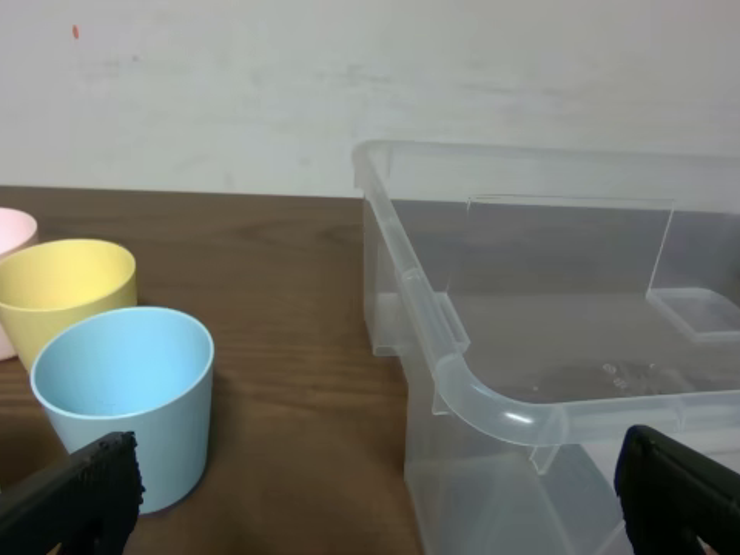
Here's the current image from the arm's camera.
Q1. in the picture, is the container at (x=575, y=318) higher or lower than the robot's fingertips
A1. higher

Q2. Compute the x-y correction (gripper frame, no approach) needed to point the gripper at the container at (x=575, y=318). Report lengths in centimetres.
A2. right: 17.9 cm / down: 14.9 cm

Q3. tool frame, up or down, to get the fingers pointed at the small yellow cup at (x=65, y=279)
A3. down

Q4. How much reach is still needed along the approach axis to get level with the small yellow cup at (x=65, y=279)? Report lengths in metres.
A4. 0.210 m

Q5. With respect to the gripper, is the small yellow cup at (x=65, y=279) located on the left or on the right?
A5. left

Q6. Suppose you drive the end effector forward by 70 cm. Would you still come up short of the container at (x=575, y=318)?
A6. no

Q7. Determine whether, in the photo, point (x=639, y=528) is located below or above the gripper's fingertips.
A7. below

